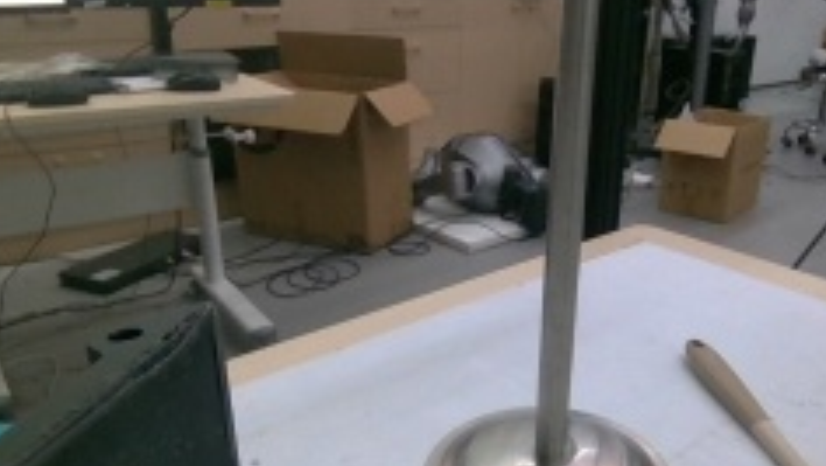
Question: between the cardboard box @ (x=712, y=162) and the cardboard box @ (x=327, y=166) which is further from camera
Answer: Looks like the cardboard box @ (x=712, y=162).

